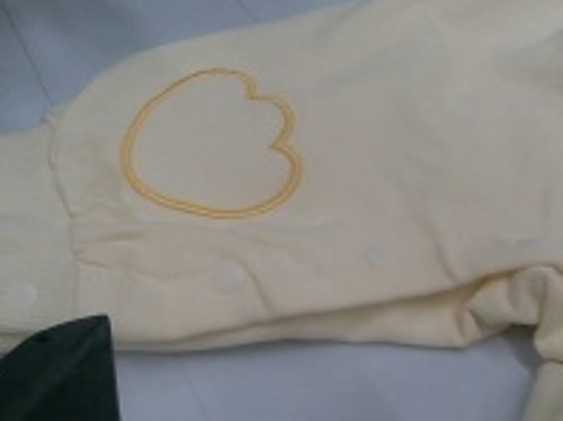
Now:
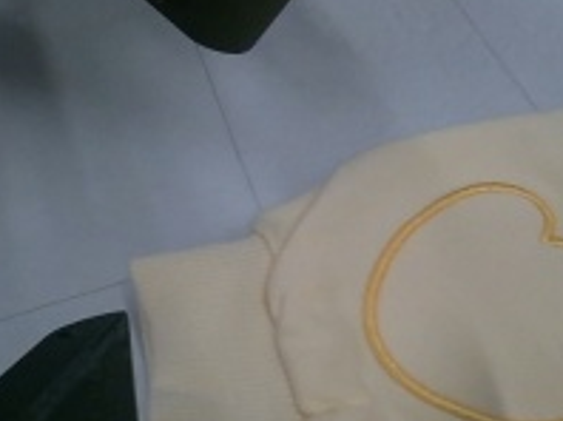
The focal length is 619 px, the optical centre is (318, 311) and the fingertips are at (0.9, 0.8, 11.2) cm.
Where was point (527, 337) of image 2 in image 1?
[233, 158]
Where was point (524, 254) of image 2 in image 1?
[231, 109]
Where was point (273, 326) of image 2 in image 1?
[52, 170]
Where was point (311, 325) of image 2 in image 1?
[76, 163]
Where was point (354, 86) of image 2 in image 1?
[132, 34]
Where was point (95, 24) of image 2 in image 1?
out of view
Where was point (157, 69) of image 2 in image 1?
out of view
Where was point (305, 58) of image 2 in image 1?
[95, 20]
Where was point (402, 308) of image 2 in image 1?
[148, 152]
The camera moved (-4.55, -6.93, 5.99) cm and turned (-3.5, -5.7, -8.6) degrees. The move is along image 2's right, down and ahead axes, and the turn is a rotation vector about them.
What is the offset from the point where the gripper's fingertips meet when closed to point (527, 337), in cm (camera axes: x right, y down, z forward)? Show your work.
In image 1: (233, 158)
Lens distortion: small
Without the rotation = (233, 158) rotated by (3.5, 5.7, 8.6) degrees = (321, 112)
Shift in y = 112 - 337 = -225 px
Pixels from centre = 112 - 311 = -199 px
Depth = (focal length * move down - pixels from centre * move ahead) / shift = (619 * (-6.93) - (-199) * 5.99) / (-225) = (-4289.67 - (-1192.01)) / (-225) = -3097.66 / (-225) = 13.8 cm
Right of the camera = (x - centre x) * depth / focal length = (527 - 318) * 13.8 / 619 = 4.7 cm
Down from the camera = (y - centre y) * depth / focal length = (337 - 311) * 13.8 / 619 = 0.6 cm
Offset = (right, down, depth) - fingertips = (4.7, 0.6, 13.8) - (0.9, 0.8, 11.2) = (3.8, -0.2, 2.6) cm
Would the fingertips close on that exact spot? no
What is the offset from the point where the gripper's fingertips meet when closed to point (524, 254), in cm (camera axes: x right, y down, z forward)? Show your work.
In image 1: (231, 109)
Lens distortion: small
Without the rotation = (231, 109) rotated by (3.5, 5.7, 8.6) degrees = (326, 61)
Shift in x = 326 - 524 = -198 px
Pixels from centre = 326 - 318 = 8 px
Depth = (focal length * move right - pixels from centre * move ahead) / shift = (619 * (-4.55) - 8 * 5.99) / (-198) = (-2816.45 - 47.92) / (-198) = -2864.37 / (-198) = 14.5 cm
Right of the camera = (x - centre x) * depth / focal length = (524 - 318) * 14.5 / 619 = 4.8 cm
Down from the camera = (y - centre y) * depth / focal length = (254 - 311) * 14.5 / 619 = -1.3 cm
Offset = (right, down, depth) - fingertips = (4.8, -1.3, 14.5) - (0.9, 0.8, 11.2) = (3.9, -2.1, 3.3) cm
Would the fingertips close on that exact spot? no
